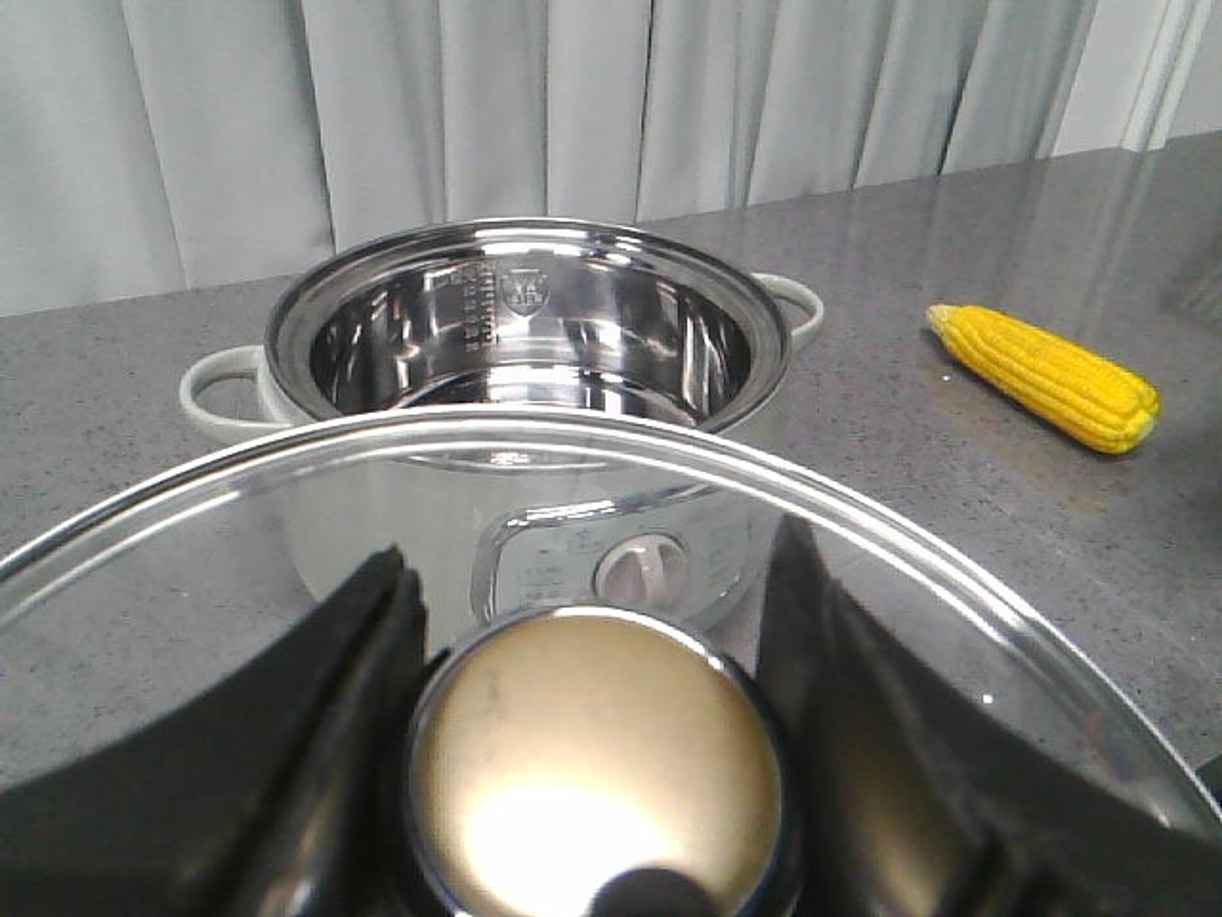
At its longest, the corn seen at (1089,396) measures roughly 17.4 centimeters.
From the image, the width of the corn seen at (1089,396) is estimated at 5.1 centimeters.
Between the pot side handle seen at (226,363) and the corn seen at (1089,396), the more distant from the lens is the corn.
